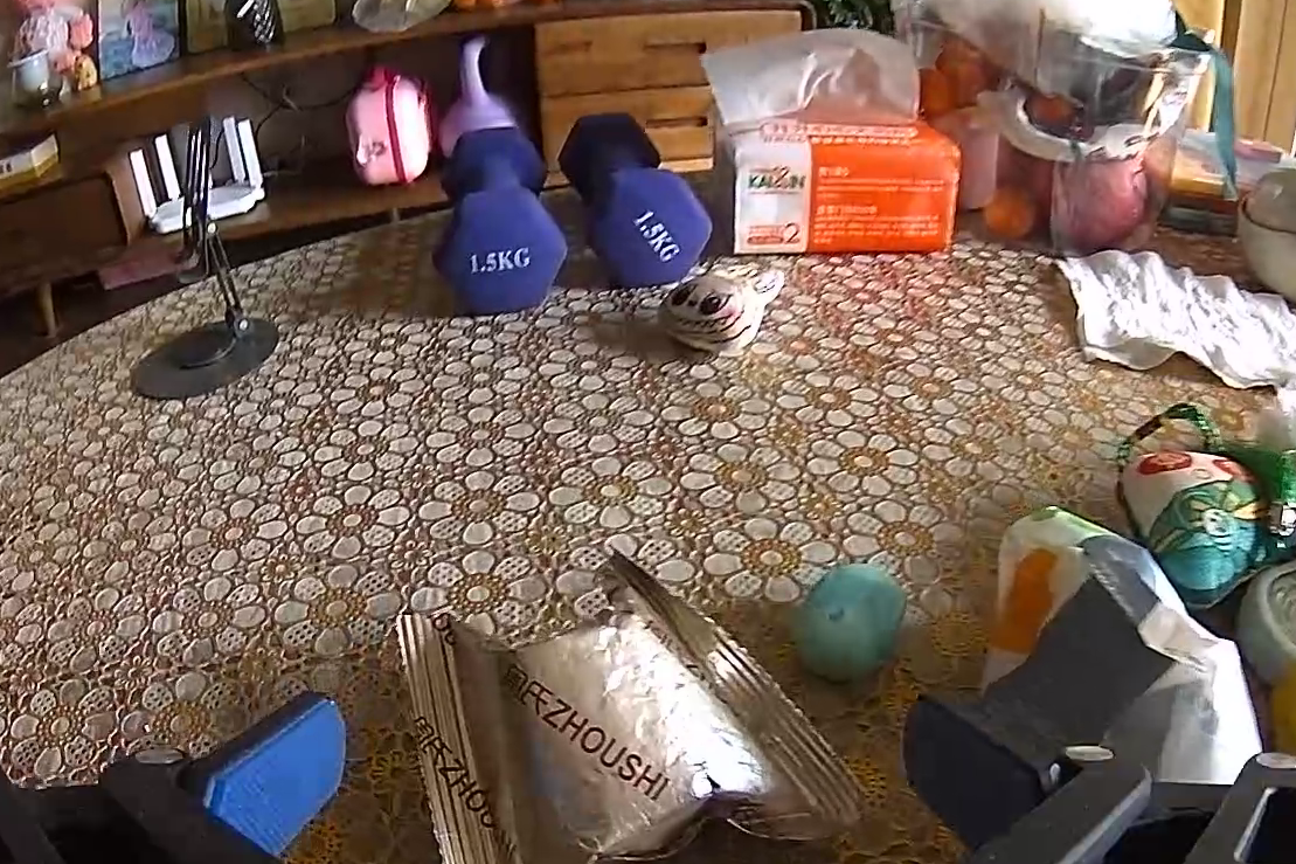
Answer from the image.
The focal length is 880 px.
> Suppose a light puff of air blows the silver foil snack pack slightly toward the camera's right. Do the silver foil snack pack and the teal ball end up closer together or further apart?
closer together
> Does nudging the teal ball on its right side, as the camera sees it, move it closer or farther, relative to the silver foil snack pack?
closer
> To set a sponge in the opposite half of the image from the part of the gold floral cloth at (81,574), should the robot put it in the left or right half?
right
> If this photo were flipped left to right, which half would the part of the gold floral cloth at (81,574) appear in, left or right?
right
